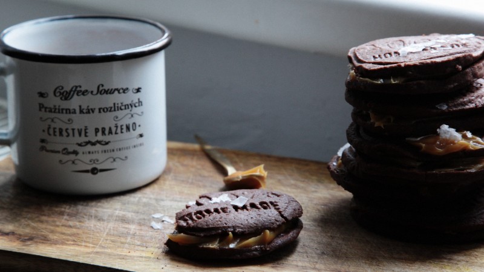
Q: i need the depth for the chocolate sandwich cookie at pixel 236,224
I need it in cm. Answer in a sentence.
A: The chocolate sandwich cookie at pixel 236,224 lies at roughly 43.8 cm from the camera.
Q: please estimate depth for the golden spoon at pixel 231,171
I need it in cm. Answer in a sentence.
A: The camera sees the golden spoon at pixel 231,171 at a depth of 53.7 cm.
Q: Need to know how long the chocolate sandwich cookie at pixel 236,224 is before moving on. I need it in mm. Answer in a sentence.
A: Along its longest axis, the chocolate sandwich cookie at pixel 236,224 measures 64 mm.
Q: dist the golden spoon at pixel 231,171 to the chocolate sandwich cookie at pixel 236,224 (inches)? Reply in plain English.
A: Straight-line distance, the golden spoon at pixel 231,171 to the chocolate sandwich cookie at pixel 236,224: 4.0 in.
